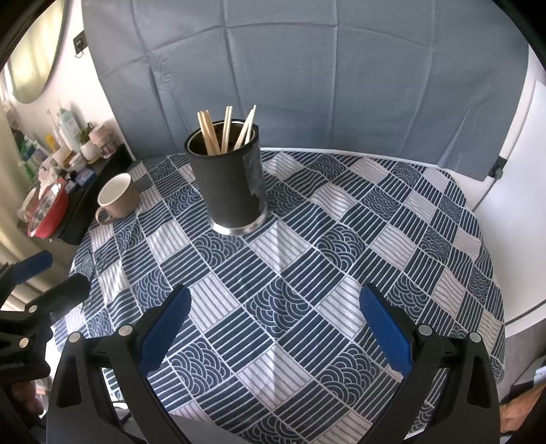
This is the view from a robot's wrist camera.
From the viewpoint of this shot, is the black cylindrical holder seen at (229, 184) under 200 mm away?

no

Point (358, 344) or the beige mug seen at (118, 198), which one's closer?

point (358, 344)

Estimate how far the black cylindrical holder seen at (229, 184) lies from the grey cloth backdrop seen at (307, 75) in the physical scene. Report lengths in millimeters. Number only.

279

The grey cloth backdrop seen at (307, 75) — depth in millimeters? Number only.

333

